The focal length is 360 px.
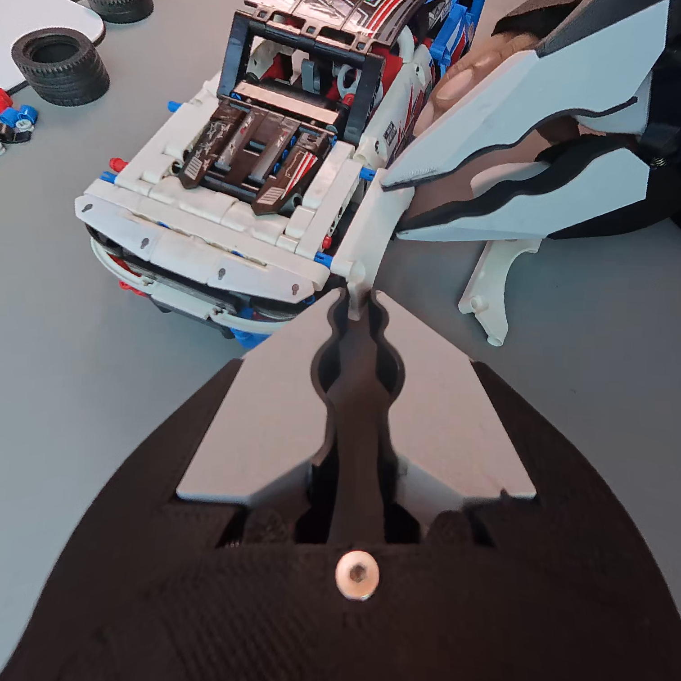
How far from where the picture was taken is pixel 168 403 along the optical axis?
0.521ft

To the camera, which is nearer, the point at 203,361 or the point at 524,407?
the point at 524,407

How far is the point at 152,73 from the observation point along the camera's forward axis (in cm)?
24.5

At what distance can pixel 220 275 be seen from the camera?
0.447 feet

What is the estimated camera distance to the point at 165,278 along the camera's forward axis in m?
0.14

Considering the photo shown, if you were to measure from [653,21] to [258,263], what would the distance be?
0.500 ft

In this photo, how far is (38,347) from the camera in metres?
0.17

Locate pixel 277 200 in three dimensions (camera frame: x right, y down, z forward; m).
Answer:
(-0.025, -0.057, 0.144)

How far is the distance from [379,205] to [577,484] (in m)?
0.12

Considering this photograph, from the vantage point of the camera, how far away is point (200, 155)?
15.2 centimetres

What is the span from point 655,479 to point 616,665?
15.1 centimetres

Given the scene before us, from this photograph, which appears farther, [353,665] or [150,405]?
[150,405]

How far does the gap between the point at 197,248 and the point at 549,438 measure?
0.13 meters

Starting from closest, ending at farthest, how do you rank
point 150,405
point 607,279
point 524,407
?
1. point 524,407
2. point 150,405
3. point 607,279

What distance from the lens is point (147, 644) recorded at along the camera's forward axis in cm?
4.7

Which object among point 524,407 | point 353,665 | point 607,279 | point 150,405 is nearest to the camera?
point 353,665

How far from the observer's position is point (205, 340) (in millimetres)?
171

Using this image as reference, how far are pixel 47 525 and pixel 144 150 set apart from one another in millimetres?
150

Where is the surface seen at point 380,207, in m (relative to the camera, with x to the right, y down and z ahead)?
(0.017, -0.056, 0.149)

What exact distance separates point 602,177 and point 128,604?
0.605 ft

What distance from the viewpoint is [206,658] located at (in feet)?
0.15

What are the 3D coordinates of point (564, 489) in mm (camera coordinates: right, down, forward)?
(41, 27, 65)
